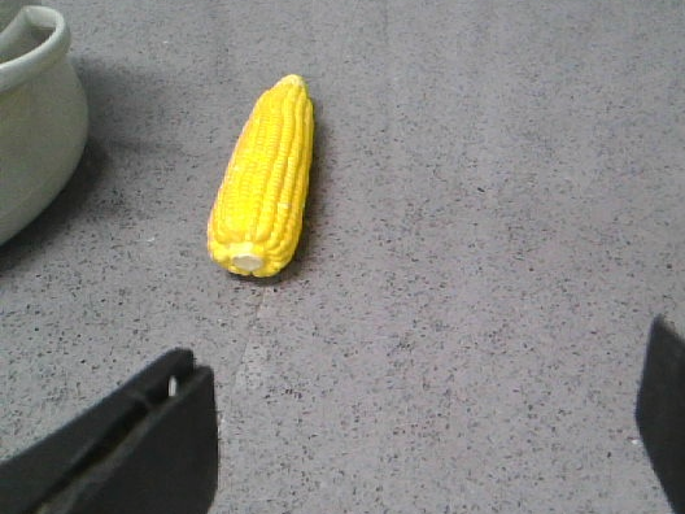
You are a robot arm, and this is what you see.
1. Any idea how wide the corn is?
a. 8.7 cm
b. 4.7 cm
b. 4.7 cm
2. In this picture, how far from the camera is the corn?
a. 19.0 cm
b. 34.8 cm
b. 34.8 cm
